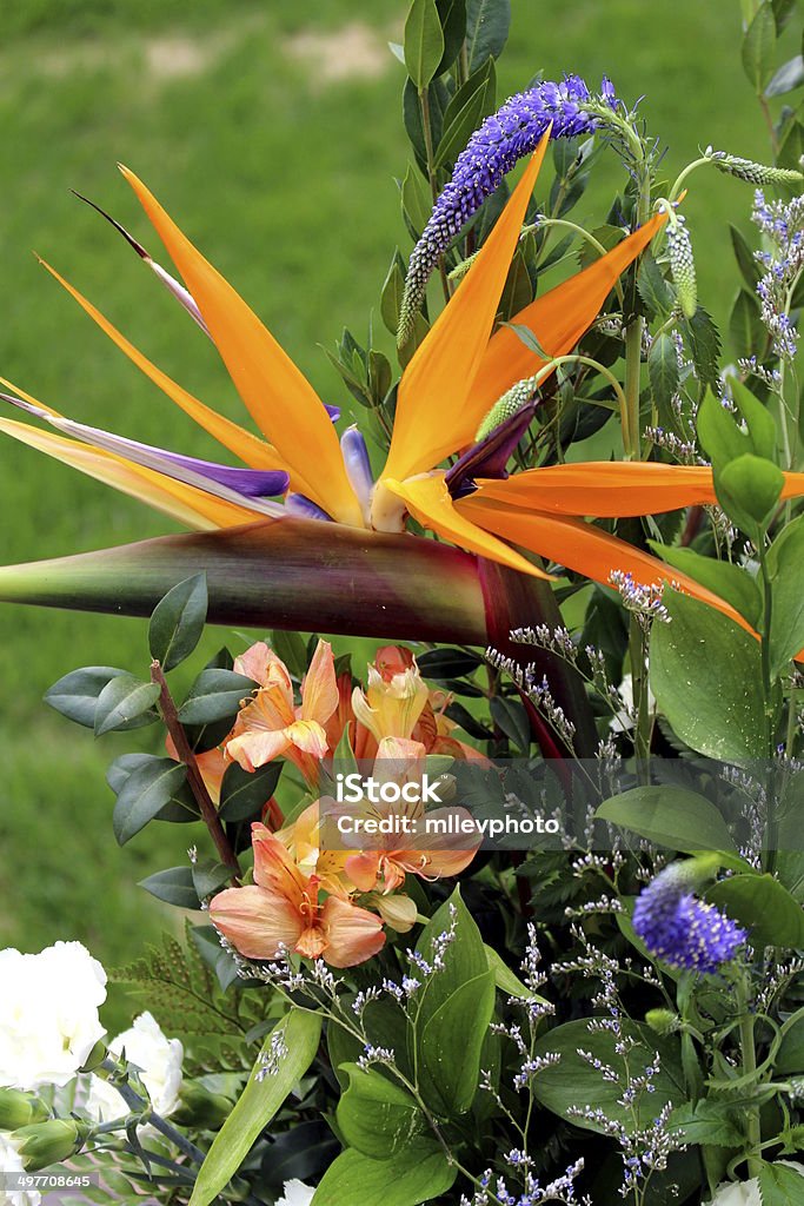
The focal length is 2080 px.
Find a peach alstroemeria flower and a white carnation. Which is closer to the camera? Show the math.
Peach alstroemeria flower: pixel (292, 913), depth ≈ 52.4 cm
White carnation: pixel (150, 1067), depth ≈ 60.3 cm
Depths: 52.4 < 60.3
Closer: peach alstroemeria flower
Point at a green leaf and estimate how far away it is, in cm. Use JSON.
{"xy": [453, 1012], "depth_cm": 51.1}
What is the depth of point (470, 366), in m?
0.54
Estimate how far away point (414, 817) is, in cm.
53.8
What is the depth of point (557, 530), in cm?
53.7
